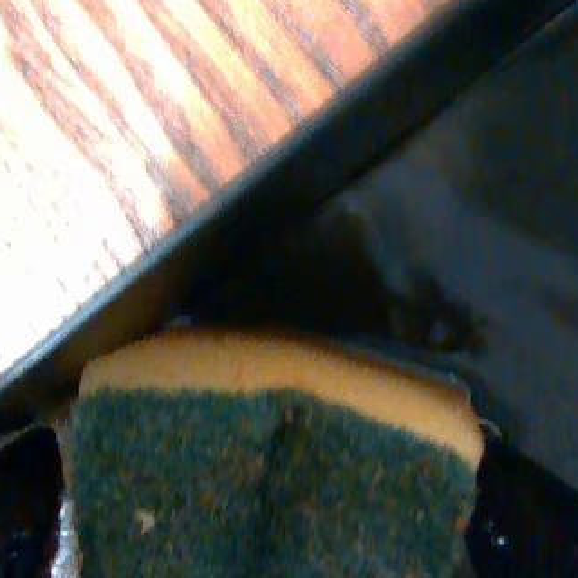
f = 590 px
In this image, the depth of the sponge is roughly 7 centimeters.
